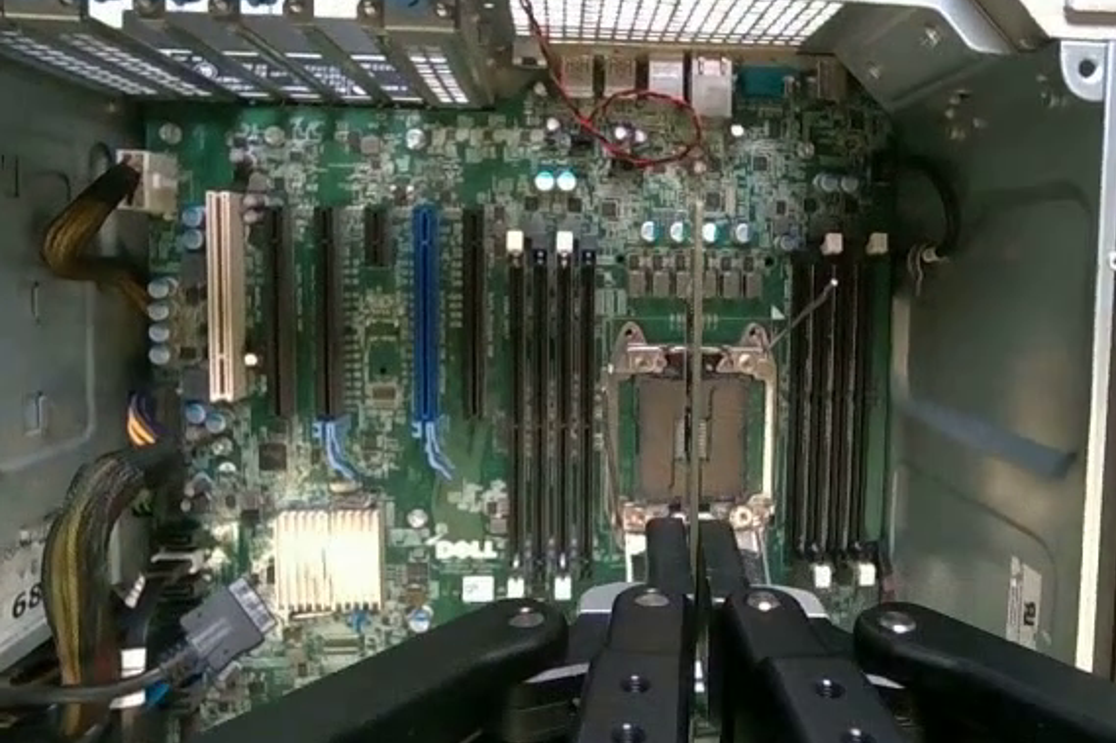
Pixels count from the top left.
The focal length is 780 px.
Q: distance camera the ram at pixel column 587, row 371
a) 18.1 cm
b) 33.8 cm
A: b) 33.8 cm
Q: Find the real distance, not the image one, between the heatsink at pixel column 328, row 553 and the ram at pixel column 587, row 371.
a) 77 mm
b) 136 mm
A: b) 136 mm
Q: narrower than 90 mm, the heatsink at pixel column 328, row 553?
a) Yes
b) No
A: a) Yes
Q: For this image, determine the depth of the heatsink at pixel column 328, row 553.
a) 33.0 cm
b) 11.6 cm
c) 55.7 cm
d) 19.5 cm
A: a) 33.0 cm
